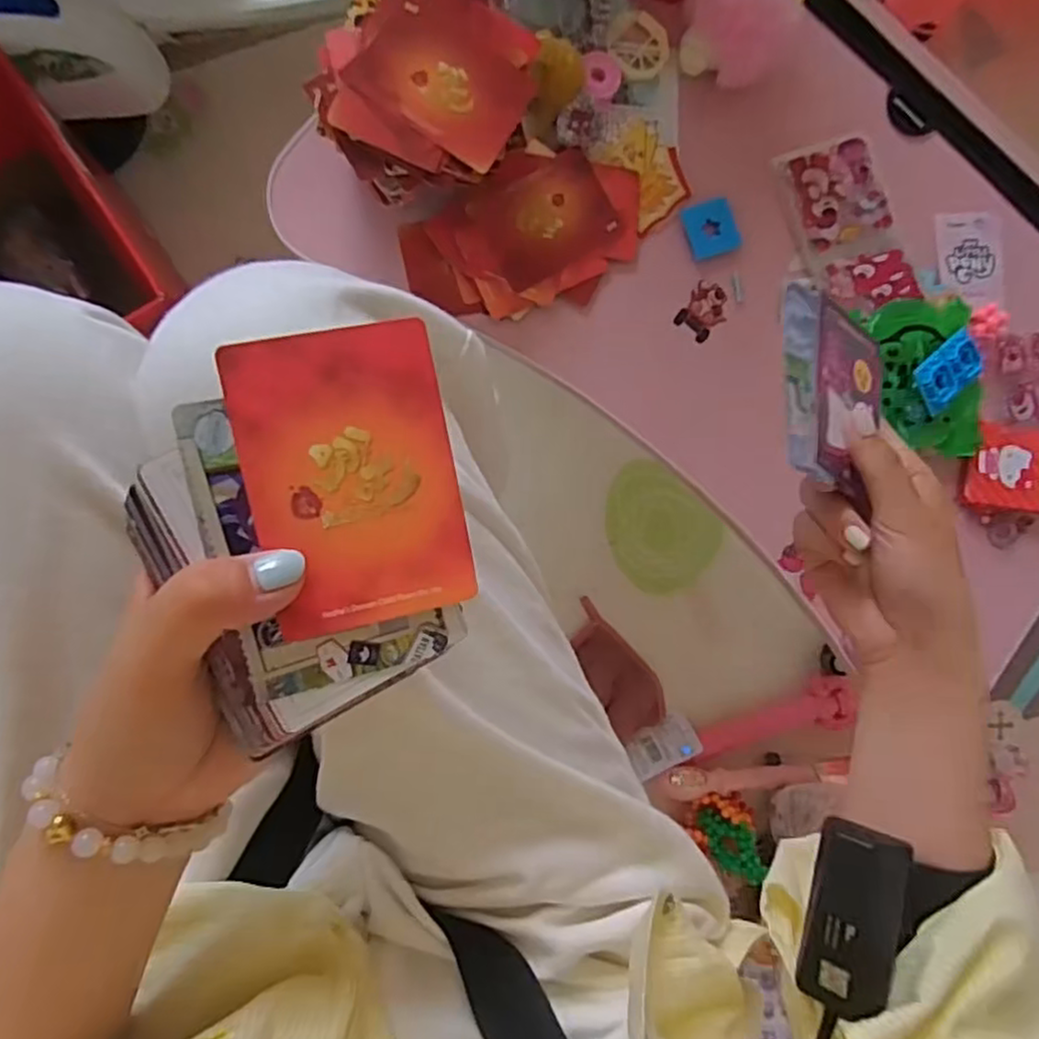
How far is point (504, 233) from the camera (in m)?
0.429
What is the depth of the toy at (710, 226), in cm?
46.5
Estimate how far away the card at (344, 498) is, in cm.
20.3
